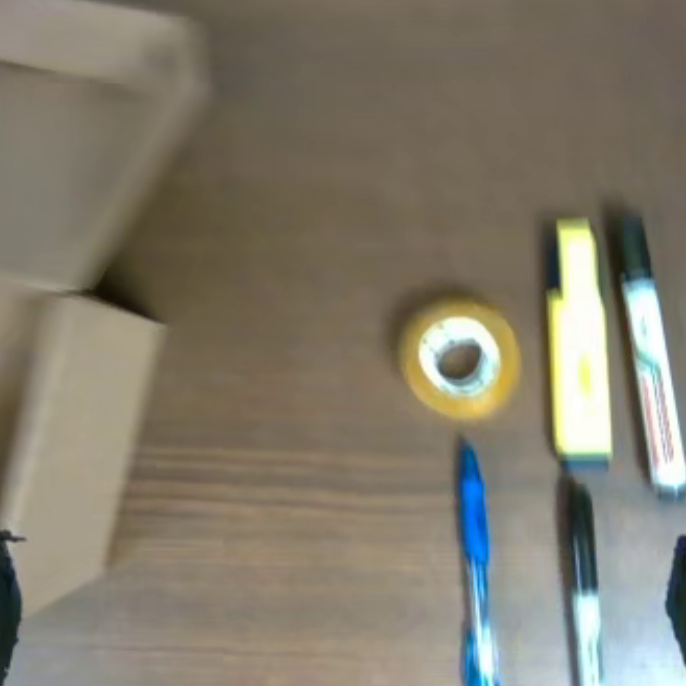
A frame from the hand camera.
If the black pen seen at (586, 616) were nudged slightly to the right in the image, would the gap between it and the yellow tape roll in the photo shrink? no
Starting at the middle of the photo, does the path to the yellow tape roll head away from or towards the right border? towards
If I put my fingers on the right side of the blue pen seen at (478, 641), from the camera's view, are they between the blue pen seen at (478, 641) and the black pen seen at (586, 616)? yes
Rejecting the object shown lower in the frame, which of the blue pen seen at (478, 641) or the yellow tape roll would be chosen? the yellow tape roll
